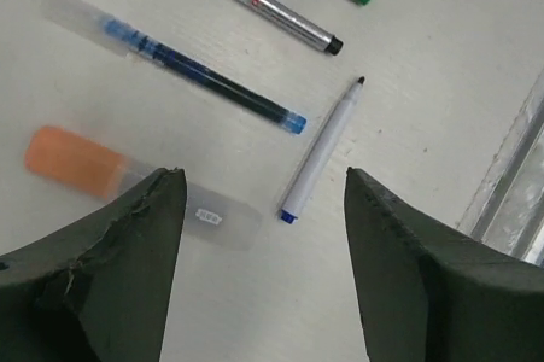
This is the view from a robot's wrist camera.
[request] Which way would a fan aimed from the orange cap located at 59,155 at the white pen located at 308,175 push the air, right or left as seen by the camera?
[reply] Right
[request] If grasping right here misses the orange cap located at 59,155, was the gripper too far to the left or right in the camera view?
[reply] Right
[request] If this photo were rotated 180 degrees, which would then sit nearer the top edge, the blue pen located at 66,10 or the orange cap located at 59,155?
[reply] The orange cap
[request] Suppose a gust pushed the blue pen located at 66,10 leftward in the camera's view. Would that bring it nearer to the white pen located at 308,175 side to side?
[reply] No
